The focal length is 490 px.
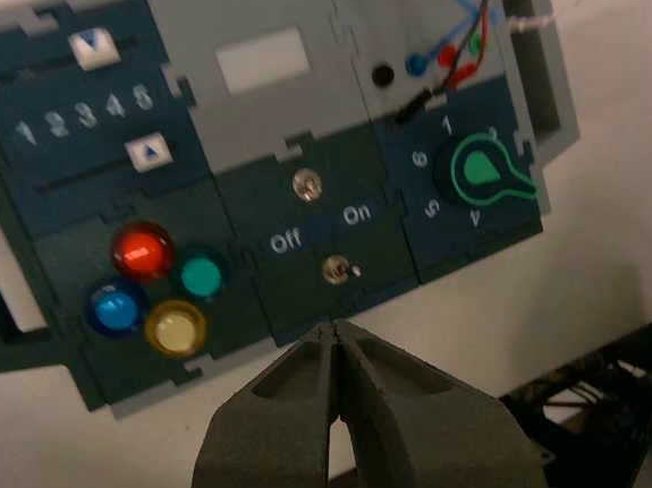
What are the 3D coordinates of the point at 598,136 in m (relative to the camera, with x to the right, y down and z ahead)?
(0.245, -0.097, 0.455)

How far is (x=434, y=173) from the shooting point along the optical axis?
31.1 centimetres

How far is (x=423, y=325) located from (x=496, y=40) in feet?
0.739

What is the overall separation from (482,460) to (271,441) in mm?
31

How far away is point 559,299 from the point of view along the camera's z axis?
0.464 meters

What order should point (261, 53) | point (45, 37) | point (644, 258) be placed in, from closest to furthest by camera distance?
point (45, 37)
point (261, 53)
point (644, 258)

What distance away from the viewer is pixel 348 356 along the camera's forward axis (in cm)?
11.6

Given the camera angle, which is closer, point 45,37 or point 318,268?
point 45,37

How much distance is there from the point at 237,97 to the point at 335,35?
0.226 ft

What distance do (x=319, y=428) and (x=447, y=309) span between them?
36.6cm

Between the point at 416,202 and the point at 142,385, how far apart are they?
197mm

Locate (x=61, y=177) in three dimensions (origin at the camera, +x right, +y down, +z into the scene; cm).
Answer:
(-13.6, -3.4, 24.6)

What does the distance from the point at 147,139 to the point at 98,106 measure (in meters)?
0.032

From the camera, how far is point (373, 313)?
40.3 centimetres

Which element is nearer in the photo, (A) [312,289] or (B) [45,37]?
(B) [45,37]

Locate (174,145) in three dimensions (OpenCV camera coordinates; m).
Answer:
(-0.082, -0.053, 0.263)

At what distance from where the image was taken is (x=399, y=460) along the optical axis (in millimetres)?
79

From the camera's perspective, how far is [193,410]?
36.6cm

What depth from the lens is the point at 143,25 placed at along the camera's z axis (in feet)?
0.831

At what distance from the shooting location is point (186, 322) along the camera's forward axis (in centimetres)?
26.7

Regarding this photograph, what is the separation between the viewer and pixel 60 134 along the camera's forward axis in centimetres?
24.4

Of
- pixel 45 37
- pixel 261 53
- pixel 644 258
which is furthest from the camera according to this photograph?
pixel 644 258
